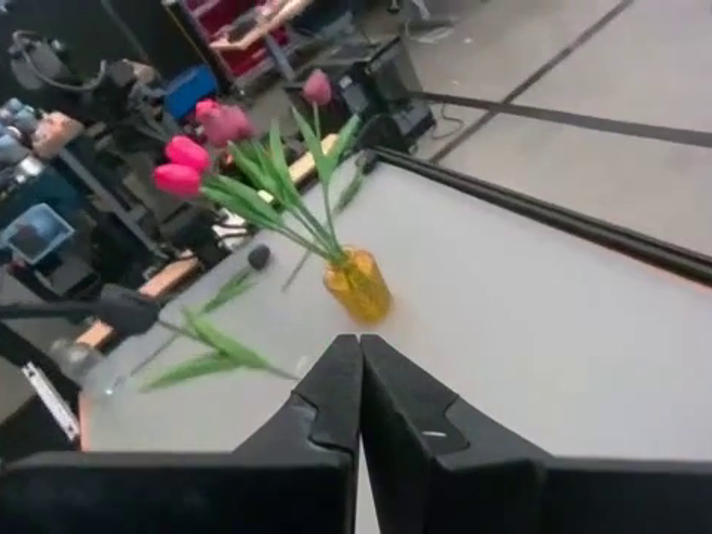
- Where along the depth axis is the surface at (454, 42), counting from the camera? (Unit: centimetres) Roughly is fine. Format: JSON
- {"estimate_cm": 338}
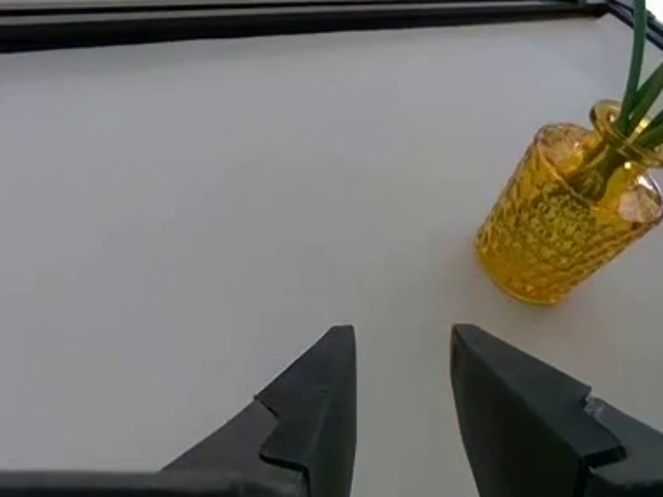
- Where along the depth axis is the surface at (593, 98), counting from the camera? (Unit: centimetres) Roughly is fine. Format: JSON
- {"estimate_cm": 53}
